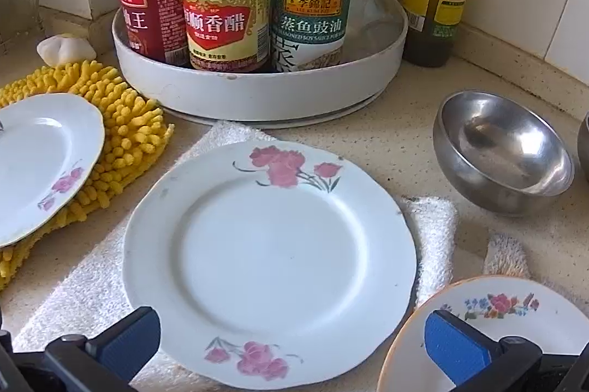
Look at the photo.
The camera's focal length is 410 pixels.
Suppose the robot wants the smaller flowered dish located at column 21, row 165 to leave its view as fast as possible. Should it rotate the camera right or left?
Right

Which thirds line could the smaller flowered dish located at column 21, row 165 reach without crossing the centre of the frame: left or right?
Left

